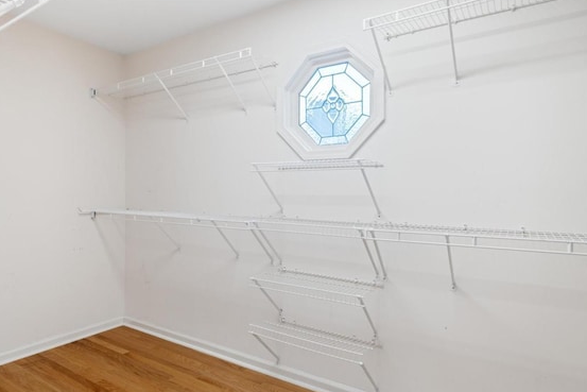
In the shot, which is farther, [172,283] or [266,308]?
[172,283]

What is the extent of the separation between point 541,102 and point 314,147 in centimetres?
110

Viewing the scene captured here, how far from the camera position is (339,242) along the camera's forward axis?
212cm

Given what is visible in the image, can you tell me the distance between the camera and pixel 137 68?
122 inches

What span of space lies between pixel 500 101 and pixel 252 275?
169 centimetres

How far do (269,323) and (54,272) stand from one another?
5.36 ft

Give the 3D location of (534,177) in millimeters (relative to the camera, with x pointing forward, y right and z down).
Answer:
(1661, 1025, -77)

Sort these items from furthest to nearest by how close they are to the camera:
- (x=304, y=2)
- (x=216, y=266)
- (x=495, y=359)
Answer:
(x=216, y=266) → (x=304, y=2) → (x=495, y=359)

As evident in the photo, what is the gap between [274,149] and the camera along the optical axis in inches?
92.5

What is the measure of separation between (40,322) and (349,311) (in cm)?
218

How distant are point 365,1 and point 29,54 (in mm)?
2256

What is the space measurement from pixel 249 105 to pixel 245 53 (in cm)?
34

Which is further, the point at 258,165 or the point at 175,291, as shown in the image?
the point at 175,291

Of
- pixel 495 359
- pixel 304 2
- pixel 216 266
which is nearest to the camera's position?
pixel 495 359

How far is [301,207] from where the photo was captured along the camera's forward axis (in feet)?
7.39

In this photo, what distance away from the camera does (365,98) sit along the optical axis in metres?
2.10

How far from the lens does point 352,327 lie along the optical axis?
209 centimetres

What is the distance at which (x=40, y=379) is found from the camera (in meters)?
2.21

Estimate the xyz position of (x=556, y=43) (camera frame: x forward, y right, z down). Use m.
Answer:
(1.63, 1.10, -0.64)

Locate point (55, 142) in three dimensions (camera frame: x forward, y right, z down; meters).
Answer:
(2.68, -1.73, -0.39)

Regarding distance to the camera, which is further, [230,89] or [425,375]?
[230,89]

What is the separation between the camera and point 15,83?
8.06ft

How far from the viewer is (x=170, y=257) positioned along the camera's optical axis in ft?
9.48
